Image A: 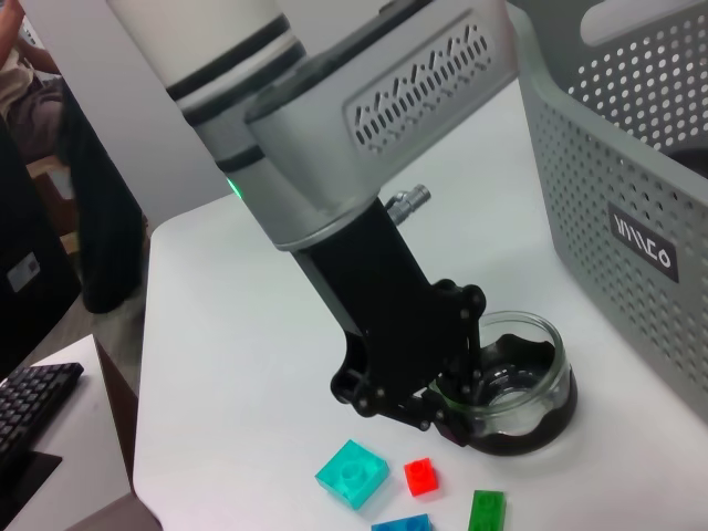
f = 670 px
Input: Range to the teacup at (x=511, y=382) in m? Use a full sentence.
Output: In this image, the depth of the teacup at (x=511, y=382) is roughly 0.390 meters.
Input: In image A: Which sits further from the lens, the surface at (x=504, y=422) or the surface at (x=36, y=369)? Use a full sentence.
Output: Of the surface at (x=36, y=369) and the surface at (x=504, y=422), the more distant from the viewpoint is the surface at (x=36, y=369).
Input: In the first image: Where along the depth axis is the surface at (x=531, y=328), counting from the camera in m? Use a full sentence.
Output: Relative to the camera, the surface at (x=531, y=328) sits at a depth of 0.393 meters.
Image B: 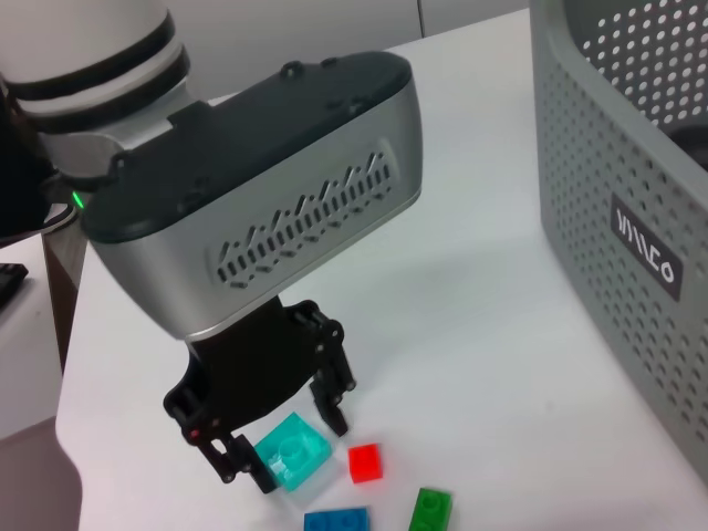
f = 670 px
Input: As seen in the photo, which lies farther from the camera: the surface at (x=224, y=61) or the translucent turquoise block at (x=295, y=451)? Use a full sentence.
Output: Of the surface at (x=224, y=61) and the translucent turquoise block at (x=295, y=451), the one sitting further away is the surface at (x=224, y=61).
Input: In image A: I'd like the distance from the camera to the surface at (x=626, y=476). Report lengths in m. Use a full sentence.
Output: The surface at (x=626, y=476) has a depth from the camera of 0.343 meters.
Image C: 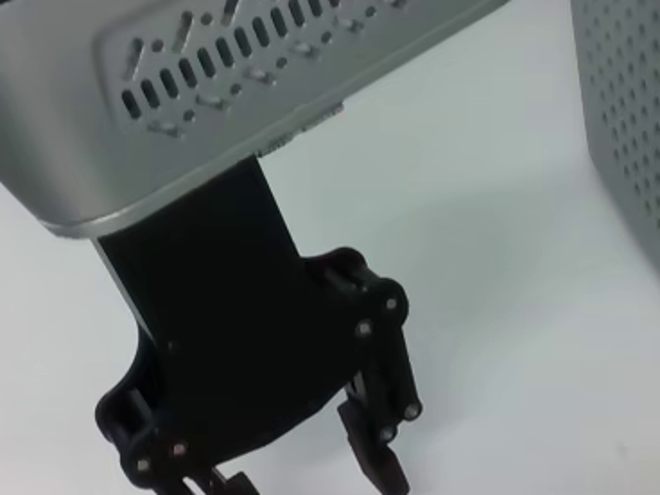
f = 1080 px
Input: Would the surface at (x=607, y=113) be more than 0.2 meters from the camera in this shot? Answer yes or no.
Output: yes
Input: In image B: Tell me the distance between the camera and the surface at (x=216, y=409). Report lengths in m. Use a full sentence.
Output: The estimated depth of the surface at (x=216, y=409) from the camera is 0.278 meters.
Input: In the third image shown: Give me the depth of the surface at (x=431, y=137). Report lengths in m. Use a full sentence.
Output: The estimated depth of the surface at (x=431, y=137) from the camera is 0.485 meters.
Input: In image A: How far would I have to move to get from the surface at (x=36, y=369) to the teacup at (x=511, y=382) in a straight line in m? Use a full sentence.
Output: The surface at (x=36, y=369) and the teacup at (x=511, y=382) are 0.767 meters apart.
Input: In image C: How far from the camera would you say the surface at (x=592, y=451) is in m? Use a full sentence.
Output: The range from the camera to the surface at (x=592, y=451) is 0.352 meters.
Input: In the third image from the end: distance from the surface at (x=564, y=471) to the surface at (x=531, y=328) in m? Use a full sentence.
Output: A straight line from the surface at (x=564, y=471) to the surface at (x=531, y=328) would be 0.082 meters long.
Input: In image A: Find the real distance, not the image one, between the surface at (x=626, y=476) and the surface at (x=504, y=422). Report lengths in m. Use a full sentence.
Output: distance from the surface at (x=626, y=476) to the surface at (x=504, y=422) is roughly 0.066 meters
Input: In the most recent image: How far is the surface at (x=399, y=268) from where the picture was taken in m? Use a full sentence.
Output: Measured from the camera, the surface at (x=399, y=268) is 0.432 meters away.
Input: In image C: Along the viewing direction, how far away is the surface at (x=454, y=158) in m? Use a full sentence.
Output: The camera depth at the surface at (x=454, y=158) is 0.471 meters.
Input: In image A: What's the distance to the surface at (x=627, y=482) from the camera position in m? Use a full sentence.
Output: The surface at (x=627, y=482) appears at a camera distance of 0.340 meters.
